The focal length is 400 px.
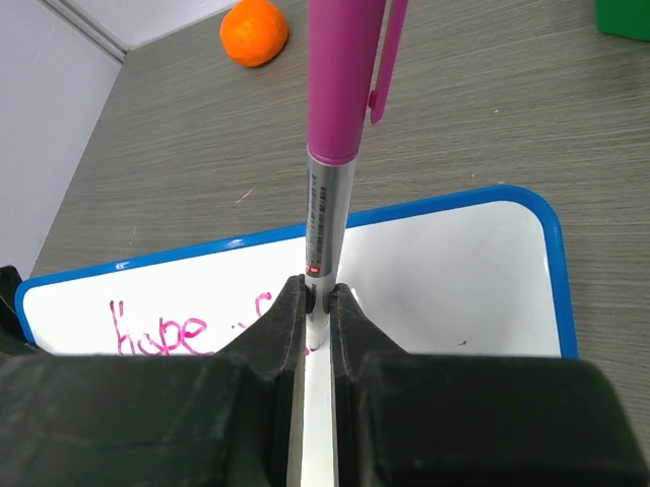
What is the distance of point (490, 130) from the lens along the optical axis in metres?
0.307

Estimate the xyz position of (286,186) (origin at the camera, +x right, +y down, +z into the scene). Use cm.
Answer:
(-3.9, -5.7, 39.7)

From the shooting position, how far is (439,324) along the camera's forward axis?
0.538 ft

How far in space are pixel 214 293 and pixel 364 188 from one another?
0.192 metres

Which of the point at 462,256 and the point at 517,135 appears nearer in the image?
the point at 462,256

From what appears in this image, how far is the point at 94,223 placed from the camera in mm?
568

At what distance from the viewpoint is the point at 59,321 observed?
232 mm

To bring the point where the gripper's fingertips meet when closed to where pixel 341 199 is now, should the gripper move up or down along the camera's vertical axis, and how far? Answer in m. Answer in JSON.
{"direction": "up", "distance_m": 0.028}

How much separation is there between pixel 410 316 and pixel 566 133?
7.95 inches

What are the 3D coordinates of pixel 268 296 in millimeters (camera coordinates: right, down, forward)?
(-27, 25, 184)

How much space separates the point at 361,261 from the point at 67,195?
65.3 centimetres

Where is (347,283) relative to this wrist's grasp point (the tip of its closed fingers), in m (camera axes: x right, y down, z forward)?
(0.012, 0.000, 0.028)

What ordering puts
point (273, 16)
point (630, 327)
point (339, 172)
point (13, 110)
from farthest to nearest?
point (13, 110) → point (273, 16) → point (630, 327) → point (339, 172)

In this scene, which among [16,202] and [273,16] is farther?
[16,202]

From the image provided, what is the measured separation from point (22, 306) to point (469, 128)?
335 mm

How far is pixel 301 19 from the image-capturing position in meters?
0.491

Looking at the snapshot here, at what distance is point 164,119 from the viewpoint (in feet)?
1.884

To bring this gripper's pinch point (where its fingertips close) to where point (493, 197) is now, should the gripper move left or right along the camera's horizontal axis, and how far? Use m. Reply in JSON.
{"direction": "right", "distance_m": 0.067}

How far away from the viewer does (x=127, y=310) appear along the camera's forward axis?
0.214 m

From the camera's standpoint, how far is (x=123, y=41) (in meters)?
0.760

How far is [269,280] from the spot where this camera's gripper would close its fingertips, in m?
0.040

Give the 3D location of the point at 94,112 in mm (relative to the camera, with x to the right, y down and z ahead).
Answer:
(-435, -246, 740)

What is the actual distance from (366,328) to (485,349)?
0.083 metres

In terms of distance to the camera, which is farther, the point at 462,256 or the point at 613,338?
the point at 613,338

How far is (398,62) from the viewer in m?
0.382

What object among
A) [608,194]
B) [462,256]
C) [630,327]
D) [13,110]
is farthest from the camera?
[13,110]

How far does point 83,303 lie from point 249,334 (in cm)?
17.8
